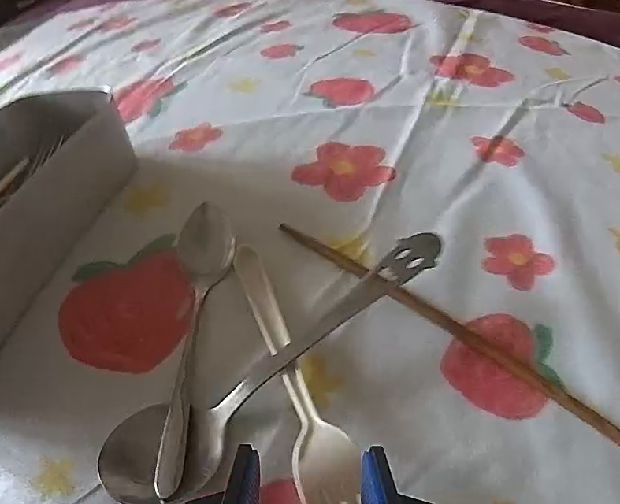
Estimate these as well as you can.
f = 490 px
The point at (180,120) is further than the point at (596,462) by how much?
~19.4 cm

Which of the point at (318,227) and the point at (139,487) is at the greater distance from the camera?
the point at (318,227)

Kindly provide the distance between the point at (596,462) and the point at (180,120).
~33.3 cm

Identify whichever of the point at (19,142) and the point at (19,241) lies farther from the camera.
the point at (19,142)

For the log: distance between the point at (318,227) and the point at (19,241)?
~15.4 cm

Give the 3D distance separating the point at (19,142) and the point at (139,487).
~28.8 cm

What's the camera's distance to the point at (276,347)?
~19.8 cm

